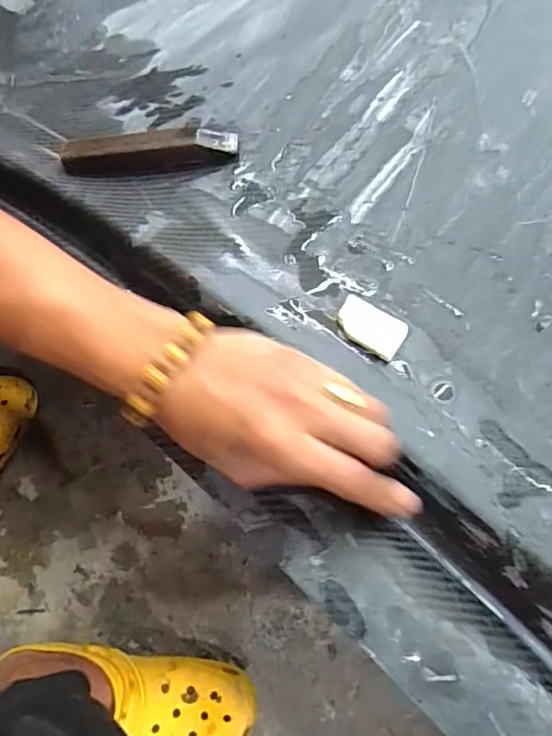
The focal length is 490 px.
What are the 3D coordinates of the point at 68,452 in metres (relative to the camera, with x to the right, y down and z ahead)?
(-0.266, 0.108, 0.631)

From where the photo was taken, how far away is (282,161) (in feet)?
1.261

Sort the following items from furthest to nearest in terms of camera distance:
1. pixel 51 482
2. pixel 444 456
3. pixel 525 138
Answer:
pixel 51 482
pixel 525 138
pixel 444 456

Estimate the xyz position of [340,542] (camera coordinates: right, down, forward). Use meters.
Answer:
(0.038, 0.102, 0.289)

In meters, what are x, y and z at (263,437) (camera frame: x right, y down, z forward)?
(-0.006, 0.034, 0.241)

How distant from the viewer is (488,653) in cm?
26.9

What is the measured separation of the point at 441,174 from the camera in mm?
358

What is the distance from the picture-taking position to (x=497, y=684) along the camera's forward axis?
0.260 meters

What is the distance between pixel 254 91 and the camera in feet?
1.333

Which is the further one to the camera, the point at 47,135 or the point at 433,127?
the point at 47,135

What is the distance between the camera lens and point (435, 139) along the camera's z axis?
14.44 inches

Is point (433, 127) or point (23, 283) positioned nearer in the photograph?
point (23, 283)

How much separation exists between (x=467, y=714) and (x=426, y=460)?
13.0cm

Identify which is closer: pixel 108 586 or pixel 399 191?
pixel 399 191

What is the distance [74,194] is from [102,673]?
42.6 centimetres

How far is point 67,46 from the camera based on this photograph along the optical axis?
47.1cm

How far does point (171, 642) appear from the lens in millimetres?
536

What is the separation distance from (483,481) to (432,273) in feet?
0.469

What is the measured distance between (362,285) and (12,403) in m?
0.485

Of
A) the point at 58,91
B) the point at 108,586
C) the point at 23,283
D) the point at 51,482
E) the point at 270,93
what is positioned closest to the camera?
the point at 23,283

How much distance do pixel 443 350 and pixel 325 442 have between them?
0.127 metres

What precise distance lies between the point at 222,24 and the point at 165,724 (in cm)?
65.2

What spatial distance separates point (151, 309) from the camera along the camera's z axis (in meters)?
0.284
